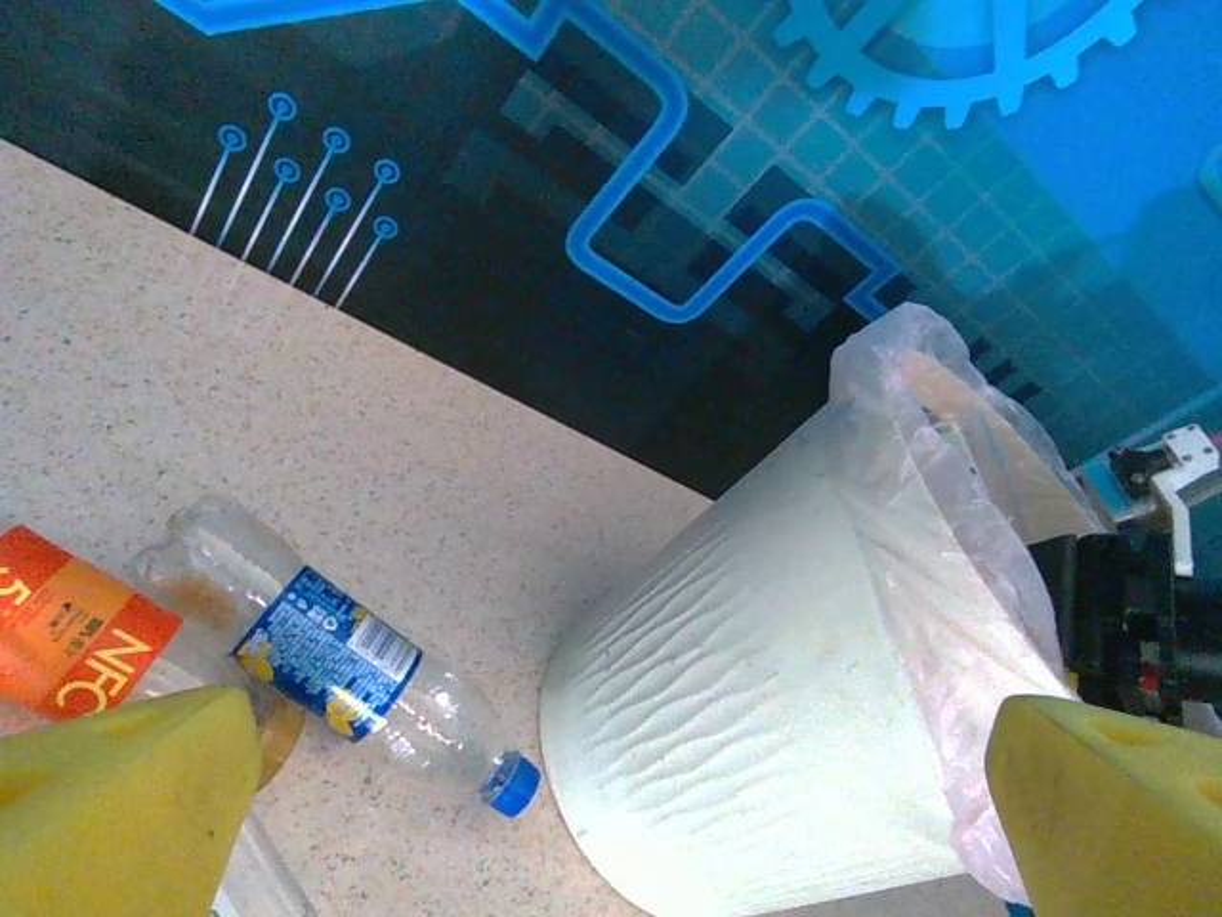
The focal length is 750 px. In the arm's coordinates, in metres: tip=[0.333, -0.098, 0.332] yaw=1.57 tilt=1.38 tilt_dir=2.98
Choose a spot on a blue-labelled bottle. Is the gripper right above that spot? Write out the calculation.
Blue-labelled bottle: pixel (222, 568)
Spot straight below the gripper: below the picture
Gap right in the picture ≈ -0.029 m
Gap up in the picture ≈ 0.178 m
Picture right, in the arm's axes = (cos(yaw), sin(yaw)) = (cos(1.57), sin(1.57)) = (0.001, 1.000)
Picture up, in the arm's axes = (-sin(yaw), cos(yaw)) = (-1.000, 0.001)
Move = gap right * picture right + gap up * picture up = -0.029 * (0.001, 1.000) + 0.178 * (-1.000, 0.001) = (-0.178, -0.029) m
New position = tip + move = (0.333, -0.098) + (-0.178, -0.029) = (0.155, -0.127) m
Length of the move = sqrt((-0.178)^2 + (-0.029)^2) = 0.180 m
Lined up (within 0.02 m)? 0.180 >= 0.02, so no
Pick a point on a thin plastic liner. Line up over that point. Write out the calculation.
Thin plastic liner: pixel (927, 430)
Spot straight below the gripper: below the picture
Gap right in the picture ≈ 0.163 m
Gap up in the picture ≈ 0.189 m
Picture right, in the arm's axes = (cos(yaw), sin(yaw)) = (cos(1.57), sin(1.57)) = (0.001, 1.000)
Picture up, in the arm's axes = (-sin(yaw), cos(yaw)) = (-1.000, 0.001)
Move = gap right * picture right + gap up * picture up = 0.163 * (0.001, 1.000) + 0.189 * (-1.000, 0.001) = (-0.189, 0.163) m
New position = tip + move = (0.333, -0.098) + (-0.189, 0.163) = (0.144, 0.065) m
Length of the move = sqrt((-0.189)^2 + 0.163^2) = 0.250 m
Already lined up (within 0.02 m)? 0.250 >= 0.02, so no
